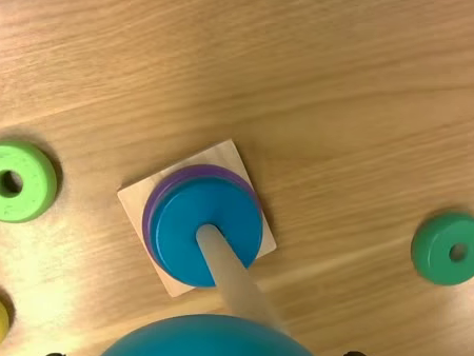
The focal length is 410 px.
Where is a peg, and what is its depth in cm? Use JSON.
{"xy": [228, 271], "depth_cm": 16.4}
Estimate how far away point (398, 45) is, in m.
0.285
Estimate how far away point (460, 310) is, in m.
0.351
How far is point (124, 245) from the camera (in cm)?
29.7
